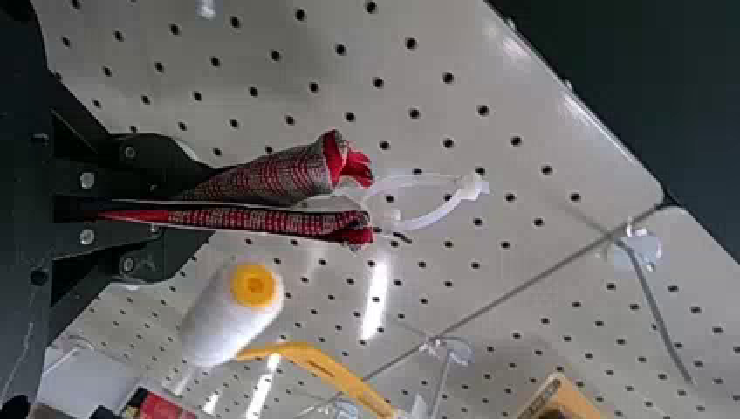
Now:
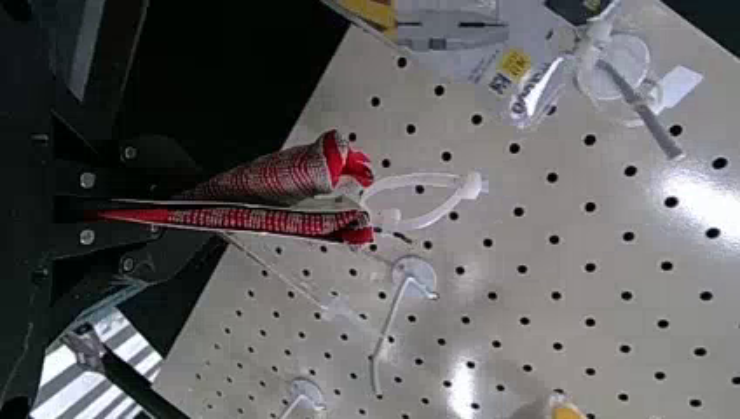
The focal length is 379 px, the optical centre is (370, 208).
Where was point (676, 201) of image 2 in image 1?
[383, 82]
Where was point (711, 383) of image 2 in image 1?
[430, 247]
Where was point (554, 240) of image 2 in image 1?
[292, 120]
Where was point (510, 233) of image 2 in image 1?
[251, 113]
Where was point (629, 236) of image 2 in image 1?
[351, 117]
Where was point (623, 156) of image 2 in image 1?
[332, 33]
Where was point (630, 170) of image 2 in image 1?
[343, 48]
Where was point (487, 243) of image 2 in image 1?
[236, 124]
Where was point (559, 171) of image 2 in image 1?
[280, 48]
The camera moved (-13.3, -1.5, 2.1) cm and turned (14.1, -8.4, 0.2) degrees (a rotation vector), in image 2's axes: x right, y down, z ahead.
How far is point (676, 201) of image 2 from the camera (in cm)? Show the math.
Match in image 1: (383, 82)
Lens distortion: small
Corrected for the turn = (383, 82) rotated by (-14.1, 8.4, -0.2) degrees = (437, 178)
Shift in x = 437 − 676 = -239 px
Pixels from centre = 437 − 370 = 67 px
Depth = (focal length × move right − pixels from centre × move ahead) / shift = (379 × (-13.3) − 67 × 2.1) / (-239) = (-5040.7 − 140.7) / (-239) = -5181.4 / (-239) = 21.7 cm
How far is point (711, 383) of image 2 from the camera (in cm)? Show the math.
Match in image 1: (430, 247)
Lens distortion: small
Corrected for the turn = (430, 247) rotated by (-14.1, 8.4, -0.2) degrees = (495, 349)
Shift in x = 495 − 711 = -216 px
Pixels from centre = 495 − 370 = 125 px
Depth = (focal length × move right − pixels from centre × move ahead) / shift = (379 × (-13.3) − 125 × 2.1) / (-216) = (-5040.7 − 262.5) / (-216) = -5303.2 / (-216) = 24.6 cm
